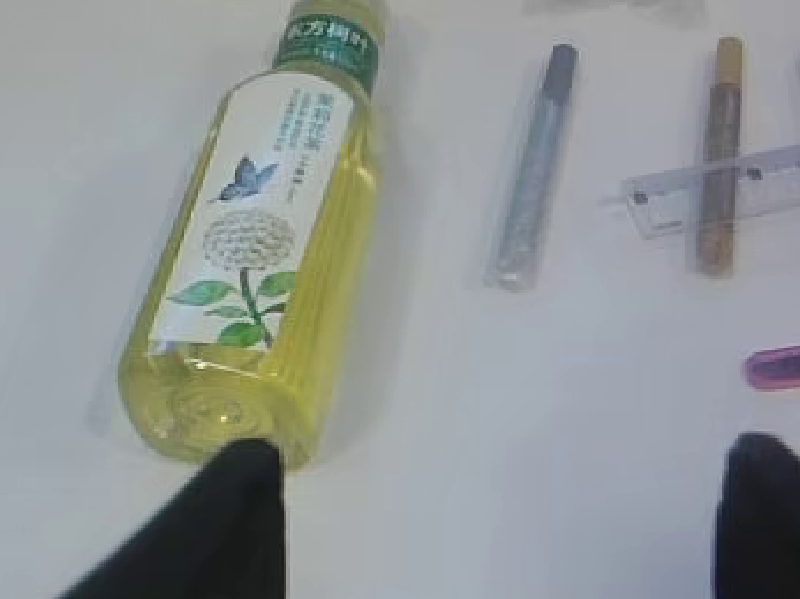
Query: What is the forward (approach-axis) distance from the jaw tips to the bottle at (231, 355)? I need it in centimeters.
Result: 20.0 centimeters ahead.
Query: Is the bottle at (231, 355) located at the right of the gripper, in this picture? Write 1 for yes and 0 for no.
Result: 0
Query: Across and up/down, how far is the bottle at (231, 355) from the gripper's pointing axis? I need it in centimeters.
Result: You'd move 7.8 centimeters to the left and 8.8 centimeters down.
